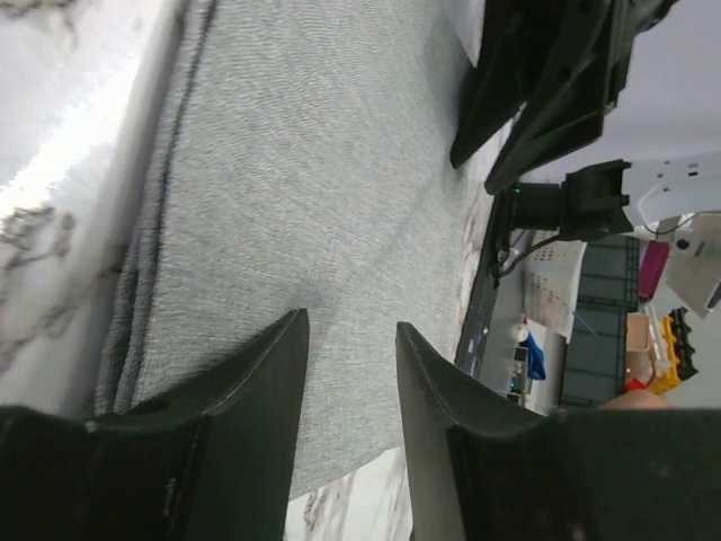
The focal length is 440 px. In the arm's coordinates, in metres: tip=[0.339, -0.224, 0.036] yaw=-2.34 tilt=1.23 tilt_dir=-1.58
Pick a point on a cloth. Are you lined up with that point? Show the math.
Cloth: at (304, 188)
Spot straight below the gripper: (302, 325)
Gap right in the image ≈ 0.006 m
Gap up in the image ≈ 0.047 m
Image right, in the arm's axes = (cos(yaw), sin(yaw)) = (cos(-2.34), sin(-2.34)) = (-0.696, -0.718)
Image up, in the arm's axes = (-sin(yaw), cos(yaw)) = (0.718, -0.696)
Move = gap right × image right + gap up × image up = 0.006 × (-0.696, -0.718) + 0.047 × (0.718, -0.696) = (0.030, -0.037) m
Goal = tip + move = (0.339, -0.224) + (0.030, -0.037) = (0.369, -0.261) m
Distance to move = √(0.030² + (-0.037)²) = 0.048 m
Lined up (within 0.02 m)? 0.048 ≥ 0.02, so no
